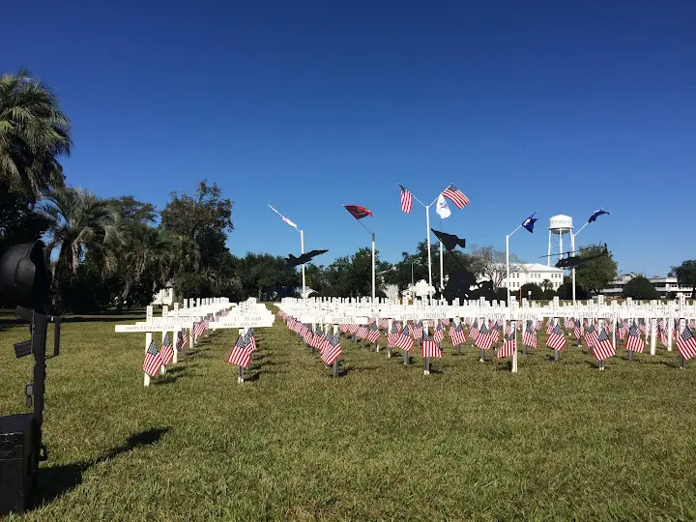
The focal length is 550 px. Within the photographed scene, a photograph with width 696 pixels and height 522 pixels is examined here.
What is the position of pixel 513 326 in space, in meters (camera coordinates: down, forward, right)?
(1.55, 13.11, 3.95)

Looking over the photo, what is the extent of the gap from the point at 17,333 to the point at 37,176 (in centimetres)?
839

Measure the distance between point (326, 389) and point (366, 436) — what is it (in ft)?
10.6

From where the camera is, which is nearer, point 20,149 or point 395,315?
point 395,315

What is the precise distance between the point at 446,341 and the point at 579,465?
44.7ft

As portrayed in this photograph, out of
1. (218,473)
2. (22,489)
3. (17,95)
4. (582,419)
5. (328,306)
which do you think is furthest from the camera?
(17,95)

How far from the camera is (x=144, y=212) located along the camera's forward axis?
73.6 meters

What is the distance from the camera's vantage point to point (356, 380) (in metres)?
10.6

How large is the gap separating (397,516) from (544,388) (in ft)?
20.3

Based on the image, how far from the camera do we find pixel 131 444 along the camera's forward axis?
6.30 m

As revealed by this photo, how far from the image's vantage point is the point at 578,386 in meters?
9.94

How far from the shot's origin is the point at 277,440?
6.46 m

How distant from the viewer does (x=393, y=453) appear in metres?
5.89

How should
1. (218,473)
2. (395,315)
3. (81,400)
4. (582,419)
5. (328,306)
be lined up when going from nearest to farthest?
(218,473) < (582,419) < (81,400) < (395,315) < (328,306)

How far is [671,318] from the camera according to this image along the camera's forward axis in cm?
1543

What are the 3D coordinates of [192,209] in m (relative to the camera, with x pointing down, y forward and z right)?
(-5.50, 58.59, -16.51)

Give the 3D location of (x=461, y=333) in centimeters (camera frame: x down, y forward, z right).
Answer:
(203, 1549, 319)

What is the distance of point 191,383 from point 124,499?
5921 mm

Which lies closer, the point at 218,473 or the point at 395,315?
the point at 218,473

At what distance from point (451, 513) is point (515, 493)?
0.74 m

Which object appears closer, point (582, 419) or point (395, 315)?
point (582, 419)

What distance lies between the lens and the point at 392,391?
370 inches

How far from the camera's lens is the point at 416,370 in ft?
39.1
